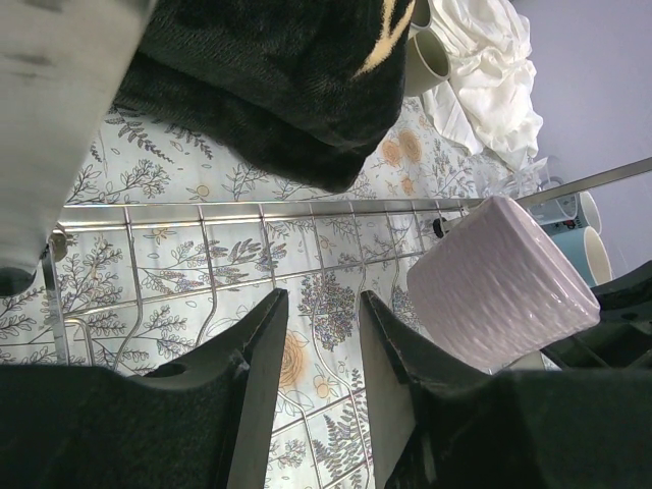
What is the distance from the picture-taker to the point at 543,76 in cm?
74.1

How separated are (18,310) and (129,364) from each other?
59mm

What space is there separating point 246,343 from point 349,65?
173mm

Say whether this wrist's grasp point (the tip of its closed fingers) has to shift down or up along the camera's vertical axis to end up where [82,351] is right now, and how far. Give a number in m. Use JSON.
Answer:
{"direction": "down", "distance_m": 0.033}

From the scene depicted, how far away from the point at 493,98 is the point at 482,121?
0.035 meters

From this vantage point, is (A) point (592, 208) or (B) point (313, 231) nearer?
(B) point (313, 231)

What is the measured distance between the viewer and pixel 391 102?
257mm

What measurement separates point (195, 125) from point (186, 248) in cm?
8.0

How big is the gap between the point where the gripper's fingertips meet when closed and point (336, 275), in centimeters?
17.9

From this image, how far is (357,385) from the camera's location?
31.5 centimetres

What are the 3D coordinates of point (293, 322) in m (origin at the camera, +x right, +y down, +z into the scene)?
(-0.025, 0.052, 0.291)

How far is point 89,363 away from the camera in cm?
20.2

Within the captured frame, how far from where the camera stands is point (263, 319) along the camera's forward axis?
0.111 meters

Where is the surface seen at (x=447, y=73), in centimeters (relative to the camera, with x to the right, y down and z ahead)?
(13.3, -19.8, 43.8)

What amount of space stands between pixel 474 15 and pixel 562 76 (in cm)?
34.1

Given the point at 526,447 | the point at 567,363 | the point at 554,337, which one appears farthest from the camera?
the point at 567,363

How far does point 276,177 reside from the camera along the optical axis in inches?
12.25

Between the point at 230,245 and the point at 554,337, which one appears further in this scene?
the point at 230,245

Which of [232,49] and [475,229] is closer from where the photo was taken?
[232,49]

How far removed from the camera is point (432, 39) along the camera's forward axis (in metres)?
0.439

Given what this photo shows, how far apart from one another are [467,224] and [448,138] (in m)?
0.277

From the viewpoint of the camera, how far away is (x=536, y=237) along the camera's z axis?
24.3cm

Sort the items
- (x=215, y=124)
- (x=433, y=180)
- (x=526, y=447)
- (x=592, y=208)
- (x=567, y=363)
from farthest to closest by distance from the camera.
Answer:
(x=592, y=208) > (x=433, y=180) > (x=567, y=363) > (x=215, y=124) > (x=526, y=447)

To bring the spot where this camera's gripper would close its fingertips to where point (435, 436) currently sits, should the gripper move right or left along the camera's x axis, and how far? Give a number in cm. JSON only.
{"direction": "right", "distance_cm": 1.8}

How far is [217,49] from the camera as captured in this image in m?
0.192

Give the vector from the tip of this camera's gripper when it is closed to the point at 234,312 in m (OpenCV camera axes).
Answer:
(-0.058, 0.022, 0.113)

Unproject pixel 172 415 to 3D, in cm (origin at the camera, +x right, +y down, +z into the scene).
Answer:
(-1.9, 2.0, 4.8)
